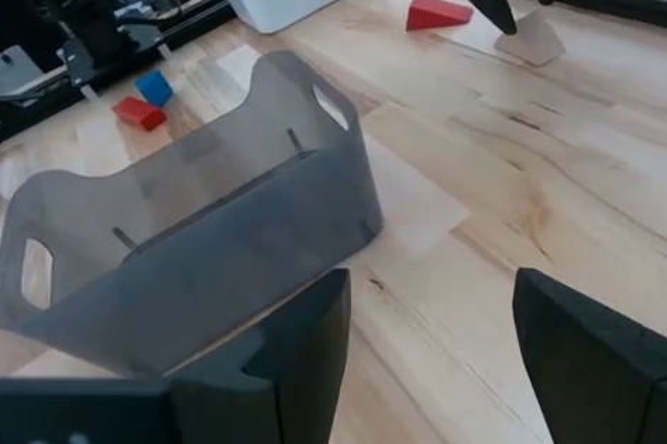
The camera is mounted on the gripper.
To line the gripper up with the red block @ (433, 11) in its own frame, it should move 30 millimetres right and 82 millimetres up.
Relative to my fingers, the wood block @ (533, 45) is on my right.
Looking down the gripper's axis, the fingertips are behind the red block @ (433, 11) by 391 millimetres.
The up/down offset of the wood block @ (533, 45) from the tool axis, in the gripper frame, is 51 millimetres up.
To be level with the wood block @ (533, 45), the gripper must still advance 316 millimetres.
